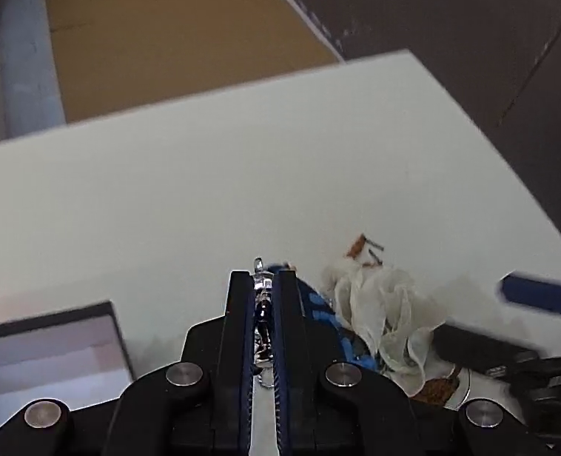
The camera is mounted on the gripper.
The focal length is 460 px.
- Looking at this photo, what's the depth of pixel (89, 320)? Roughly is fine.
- 20 centimeters
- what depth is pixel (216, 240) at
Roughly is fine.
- 29 centimeters
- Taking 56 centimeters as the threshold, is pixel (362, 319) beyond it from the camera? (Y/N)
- N
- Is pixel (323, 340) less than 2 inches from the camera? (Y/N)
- N
